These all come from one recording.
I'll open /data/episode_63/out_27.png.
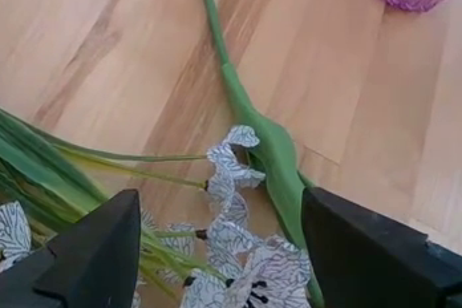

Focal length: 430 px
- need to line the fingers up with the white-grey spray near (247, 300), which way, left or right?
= right
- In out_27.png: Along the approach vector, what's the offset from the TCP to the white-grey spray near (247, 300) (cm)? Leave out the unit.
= 3
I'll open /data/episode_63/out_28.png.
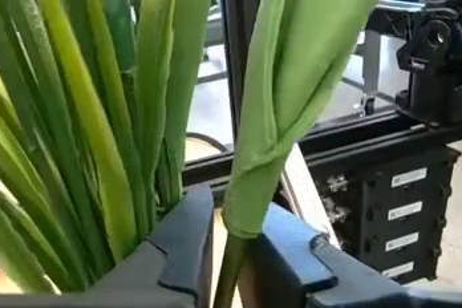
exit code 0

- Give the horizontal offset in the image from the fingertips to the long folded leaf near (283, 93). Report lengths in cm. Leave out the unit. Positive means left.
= -1
